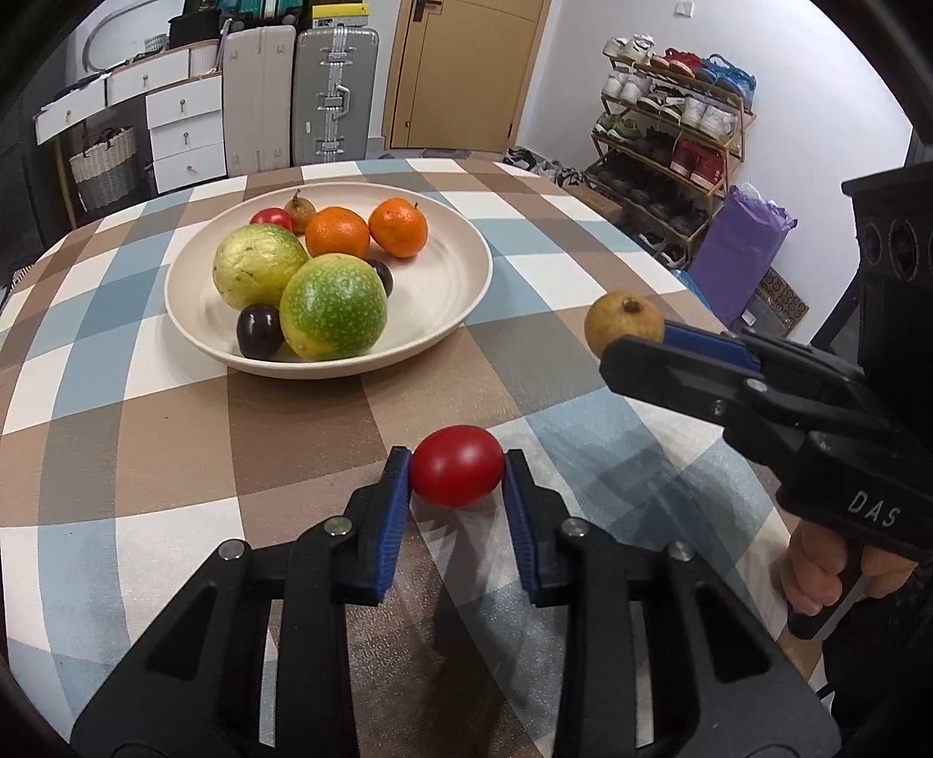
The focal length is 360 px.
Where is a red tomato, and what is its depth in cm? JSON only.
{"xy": [458, 464], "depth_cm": 10.6}
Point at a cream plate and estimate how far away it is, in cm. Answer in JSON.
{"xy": [438, 285], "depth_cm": 21.8}
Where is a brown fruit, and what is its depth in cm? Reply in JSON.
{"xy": [620, 314], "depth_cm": 10.6}
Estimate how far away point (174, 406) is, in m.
0.13
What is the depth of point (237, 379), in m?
0.15
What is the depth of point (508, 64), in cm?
166.2
